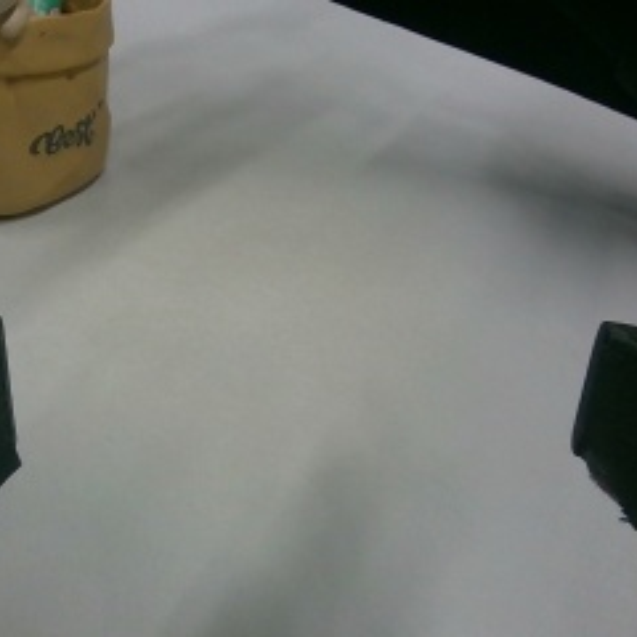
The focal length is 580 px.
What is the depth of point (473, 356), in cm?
22.9
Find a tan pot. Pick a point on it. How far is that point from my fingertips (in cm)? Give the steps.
Where the fingertips would meet: at (287, 357), depth ≈ 11.4 cm
Tan pot: at (1, 104), depth ≈ 20.2 cm
Forward = object depth - fingertip depth = 20.2 - 11.4 = 8.8 cm
Right of the fingertips ≈ -9.3 cm
Down from the fingertips ≈ -8.3 cm
Distance = sqrt(forward^2 + right^2 + down^2) = sqrt(8.8^2 + (-9.3)^2 + (-8.3)^2) = 15.3 cm
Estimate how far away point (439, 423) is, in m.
0.202
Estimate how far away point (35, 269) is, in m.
0.220
